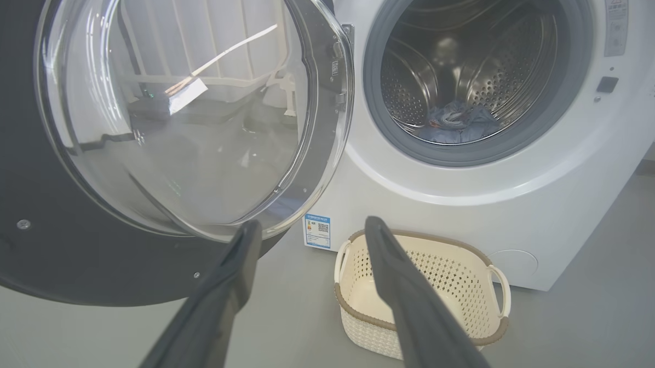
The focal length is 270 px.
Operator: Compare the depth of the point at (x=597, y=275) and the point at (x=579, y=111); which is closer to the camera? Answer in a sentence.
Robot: Between the point at (x=597, y=275) and the point at (x=579, y=111), the lens is nearest to the point at (x=579, y=111).
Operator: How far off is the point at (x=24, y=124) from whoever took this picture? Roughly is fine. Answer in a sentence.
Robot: The z-distance from the camera to the point at (x=24, y=124) is 15 cm.
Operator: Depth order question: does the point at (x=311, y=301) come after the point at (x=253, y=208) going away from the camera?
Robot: Yes.
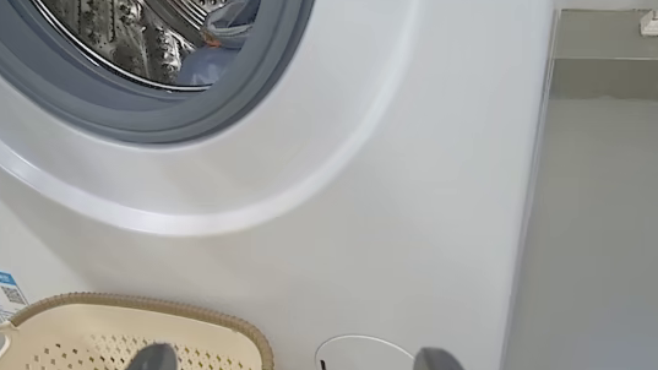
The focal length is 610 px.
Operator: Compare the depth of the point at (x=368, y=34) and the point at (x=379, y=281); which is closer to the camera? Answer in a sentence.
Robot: Between the point at (x=368, y=34) and the point at (x=379, y=281), the lens is nearest to the point at (x=368, y=34).
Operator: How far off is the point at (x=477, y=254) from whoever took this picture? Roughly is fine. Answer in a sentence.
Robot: The z-distance from the camera to the point at (x=477, y=254) is 42 cm.
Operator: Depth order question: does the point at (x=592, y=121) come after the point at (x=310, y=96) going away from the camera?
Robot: Yes.
